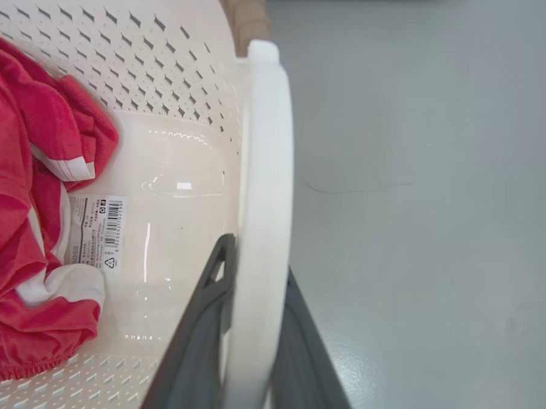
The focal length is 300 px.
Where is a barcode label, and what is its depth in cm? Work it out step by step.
Pixel: (98, 233)
Edge pixels: (93, 265), (98, 196)
Size in the image = √((98 − 93)² + (265 − 196)²) = 69 px
Physical size ≈ 5.1 cm
Depth = focal length × physical size ÷ size in the image = 300 × 5.1 ÷ 69 = 22.2 cm
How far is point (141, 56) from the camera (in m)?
0.17
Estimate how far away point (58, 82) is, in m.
0.19
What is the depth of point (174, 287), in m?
0.21
